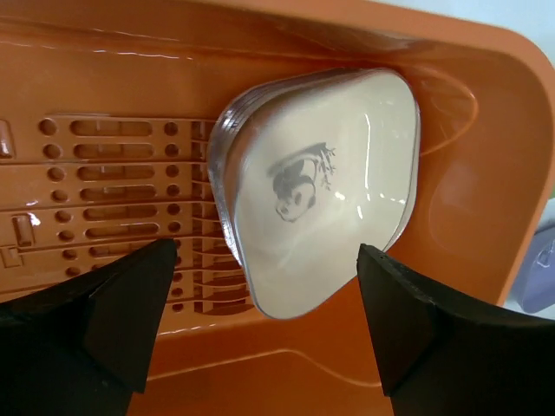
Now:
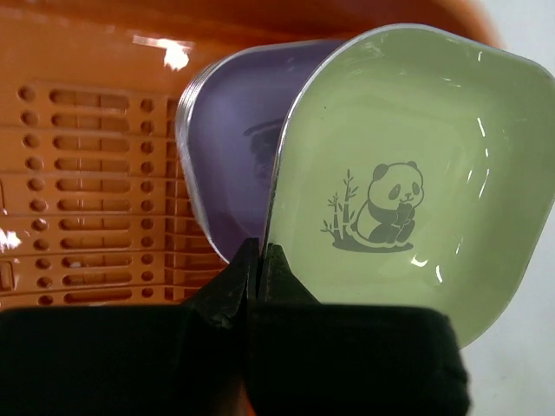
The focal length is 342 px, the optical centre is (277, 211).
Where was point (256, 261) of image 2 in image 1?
on the gripper
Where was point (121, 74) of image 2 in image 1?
[143, 98]
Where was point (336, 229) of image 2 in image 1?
moved
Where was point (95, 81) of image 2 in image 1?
[116, 107]
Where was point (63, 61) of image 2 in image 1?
[81, 89]
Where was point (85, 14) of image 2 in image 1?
[103, 39]
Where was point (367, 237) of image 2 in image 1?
moved
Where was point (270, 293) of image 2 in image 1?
on the gripper
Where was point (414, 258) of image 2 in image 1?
hidden
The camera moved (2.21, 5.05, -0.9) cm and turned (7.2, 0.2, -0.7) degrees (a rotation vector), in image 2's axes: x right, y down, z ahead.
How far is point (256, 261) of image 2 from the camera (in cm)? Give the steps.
In image 1: it moves with the camera, so can't triangulate
Depth by eye ≈ 11.7 cm
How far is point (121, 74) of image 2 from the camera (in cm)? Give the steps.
In image 1: (143, 98)
Lens distortion: small
Corrected for the turn = (143, 98) rotated by (-7.2, -0.2, 0.7) degrees = (147, 142)
Parallax in y = 142 − 74 = 68 px
Pixels from centre = 142 − 211 = -69 px
Depth = (focal length × move down − pixels from centre × move ahead) / parallax = (342 × 5.05 − (-69) × (-0.9)) / 68 = (1727.1 − 62.1) / 68 = 1665 / 68 = 24.5 cm
